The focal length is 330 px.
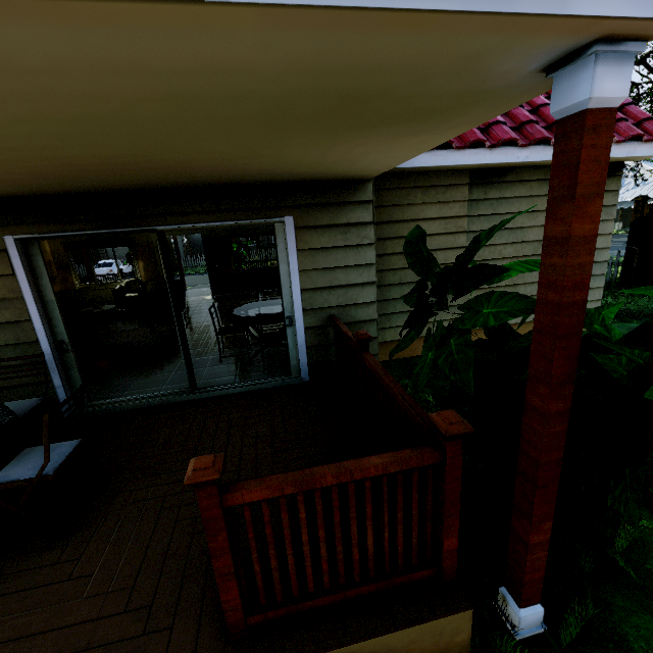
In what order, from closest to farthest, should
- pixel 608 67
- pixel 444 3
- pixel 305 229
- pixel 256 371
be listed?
1. pixel 444 3
2. pixel 608 67
3. pixel 305 229
4. pixel 256 371

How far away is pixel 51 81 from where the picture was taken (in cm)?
106

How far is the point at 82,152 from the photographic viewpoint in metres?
1.89

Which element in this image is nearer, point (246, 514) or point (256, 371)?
point (246, 514)

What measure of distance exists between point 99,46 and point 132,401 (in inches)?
161

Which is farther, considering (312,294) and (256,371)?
(256,371)

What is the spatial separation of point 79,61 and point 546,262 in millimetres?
1804

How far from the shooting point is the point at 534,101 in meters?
5.32

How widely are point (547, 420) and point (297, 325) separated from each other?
10.1 ft

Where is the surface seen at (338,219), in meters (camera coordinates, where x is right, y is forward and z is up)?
(0.14, 3.96, 1.29)

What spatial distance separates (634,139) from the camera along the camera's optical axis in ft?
17.5

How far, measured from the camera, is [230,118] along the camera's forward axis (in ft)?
5.02

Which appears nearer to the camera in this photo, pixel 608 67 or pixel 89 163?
pixel 608 67

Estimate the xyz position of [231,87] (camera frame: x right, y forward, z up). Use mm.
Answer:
(-353, 1207, 885)

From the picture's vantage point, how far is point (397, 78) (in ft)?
4.06

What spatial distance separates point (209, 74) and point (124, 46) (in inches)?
10.5

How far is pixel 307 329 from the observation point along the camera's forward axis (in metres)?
4.27

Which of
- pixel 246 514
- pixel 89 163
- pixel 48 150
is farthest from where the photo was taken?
pixel 89 163

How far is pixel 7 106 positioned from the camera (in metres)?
1.22

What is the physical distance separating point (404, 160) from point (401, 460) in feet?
8.27

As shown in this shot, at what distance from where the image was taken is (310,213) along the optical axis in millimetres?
3889

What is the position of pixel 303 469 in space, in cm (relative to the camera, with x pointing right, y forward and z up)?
(-11, 154, -67)

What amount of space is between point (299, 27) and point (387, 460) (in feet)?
5.37
